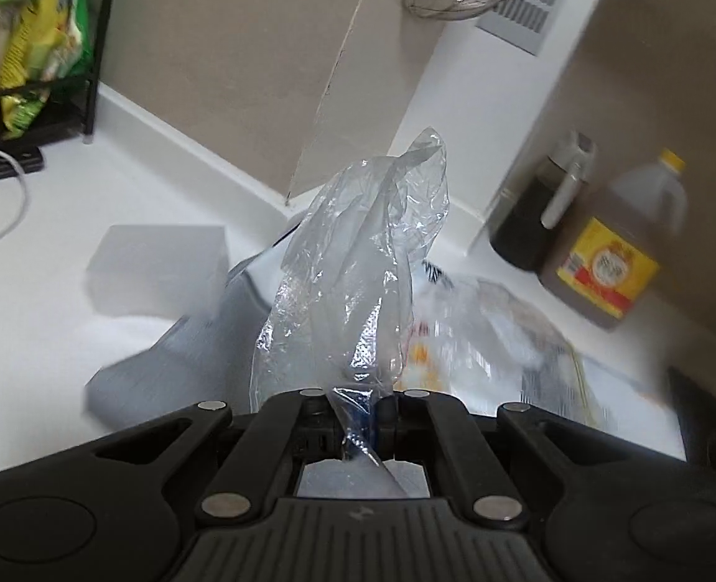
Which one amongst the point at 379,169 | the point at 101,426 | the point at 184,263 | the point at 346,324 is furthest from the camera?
the point at 184,263

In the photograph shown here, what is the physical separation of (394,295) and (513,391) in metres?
0.309

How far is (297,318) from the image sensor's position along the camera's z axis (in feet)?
0.472

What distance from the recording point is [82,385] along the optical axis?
0.862 feet

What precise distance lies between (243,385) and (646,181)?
1.713 ft

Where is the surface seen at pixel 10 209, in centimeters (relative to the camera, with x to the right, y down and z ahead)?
(-32.8, -6.9, 34.0)

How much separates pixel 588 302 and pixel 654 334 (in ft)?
0.595

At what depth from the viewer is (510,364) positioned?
425 millimetres

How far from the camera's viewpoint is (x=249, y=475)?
0.227 feet

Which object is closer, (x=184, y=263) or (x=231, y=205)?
(x=184, y=263)

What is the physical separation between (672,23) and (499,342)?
1.675ft

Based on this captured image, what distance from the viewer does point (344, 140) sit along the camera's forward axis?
0.439m

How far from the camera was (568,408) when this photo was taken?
1.316 ft

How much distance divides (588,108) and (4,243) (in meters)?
0.719

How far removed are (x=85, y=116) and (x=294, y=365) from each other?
0.484 meters

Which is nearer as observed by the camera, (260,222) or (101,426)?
(101,426)

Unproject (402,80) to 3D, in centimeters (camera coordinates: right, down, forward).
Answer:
(4.9, -23.1, 47.0)

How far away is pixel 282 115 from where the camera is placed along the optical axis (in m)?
0.376

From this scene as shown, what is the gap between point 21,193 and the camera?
361 millimetres

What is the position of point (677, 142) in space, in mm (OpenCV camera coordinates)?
(458, -205, 523)

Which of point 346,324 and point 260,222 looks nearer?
point 346,324

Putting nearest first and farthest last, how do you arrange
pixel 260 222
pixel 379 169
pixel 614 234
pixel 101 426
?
1. pixel 379 169
2. pixel 101 426
3. pixel 260 222
4. pixel 614 234

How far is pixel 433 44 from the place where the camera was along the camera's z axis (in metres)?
0.479
